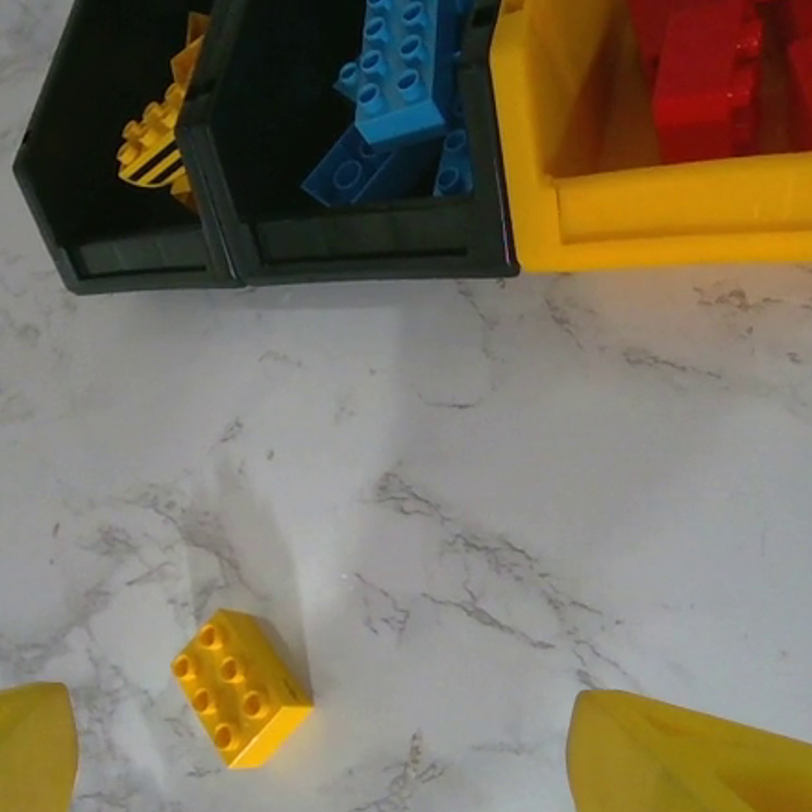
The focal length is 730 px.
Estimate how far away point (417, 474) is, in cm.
26.9
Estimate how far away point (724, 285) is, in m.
0.229
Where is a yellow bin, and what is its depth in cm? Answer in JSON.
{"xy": [707, 196], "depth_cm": 20.1}
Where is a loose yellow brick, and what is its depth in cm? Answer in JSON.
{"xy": [241, 685], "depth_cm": 25.9}
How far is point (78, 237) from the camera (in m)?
0.361
